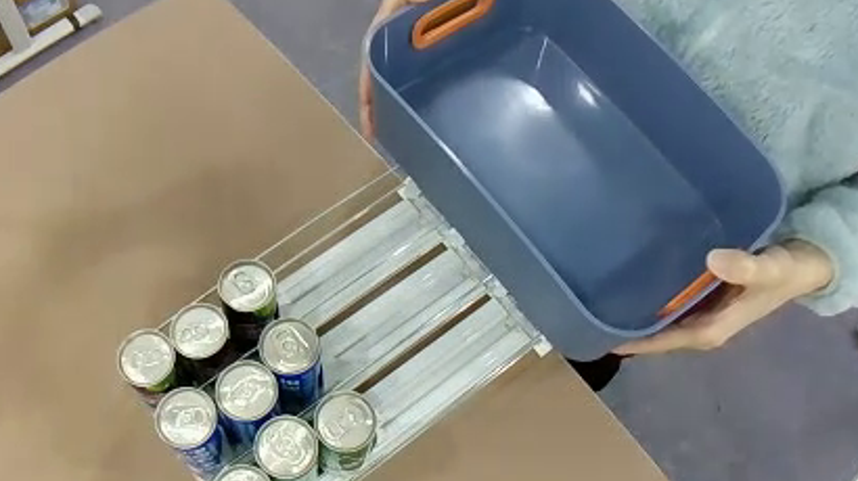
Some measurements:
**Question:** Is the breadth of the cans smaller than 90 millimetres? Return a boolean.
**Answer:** True

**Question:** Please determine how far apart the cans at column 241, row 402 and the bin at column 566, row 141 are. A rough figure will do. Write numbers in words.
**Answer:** Three hundred fifty-four millimetres.

